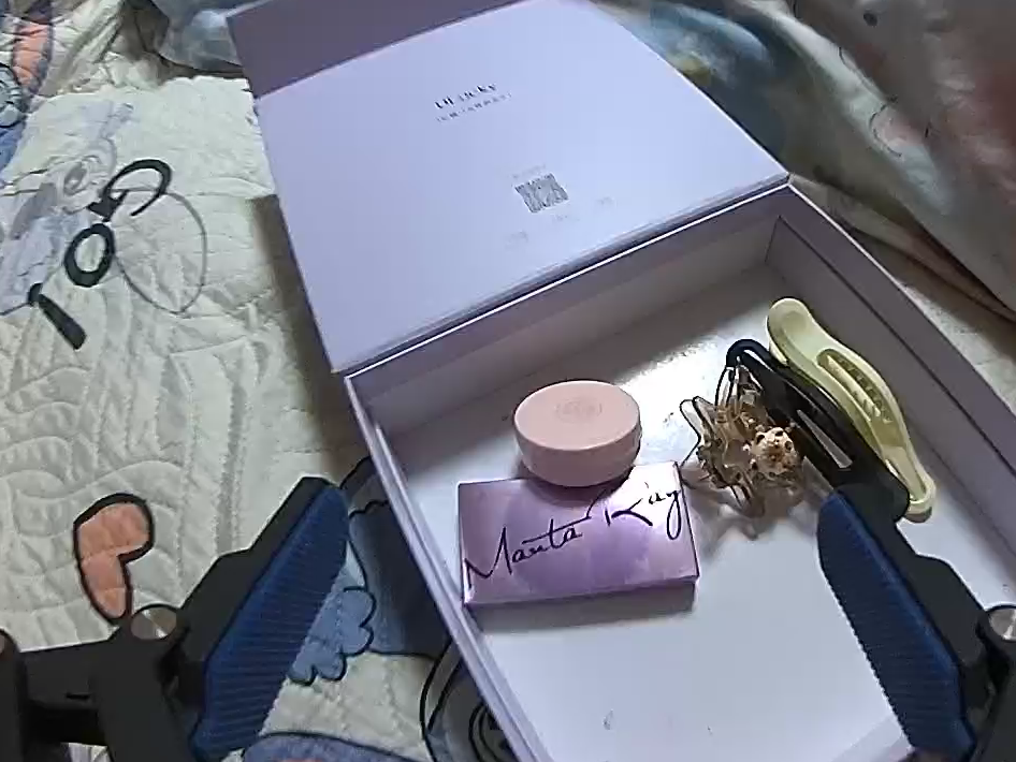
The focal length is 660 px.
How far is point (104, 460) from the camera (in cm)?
26.6
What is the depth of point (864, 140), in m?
0.331
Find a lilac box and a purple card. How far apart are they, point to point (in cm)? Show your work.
Lilac box: at (517, 206), depth ≈ 28.9 cm
Purple card: at (535, 541), depth ≈ 24.0 cm
Offset across the image ≈ 13.4 cm
Depth offset = 28.9 − 24.0 = 4.9 cm
Distance = √(offset across the image² + depth offset²) = √(13.4² + 4.9²) = 14.3 cm
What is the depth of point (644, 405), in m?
0.293
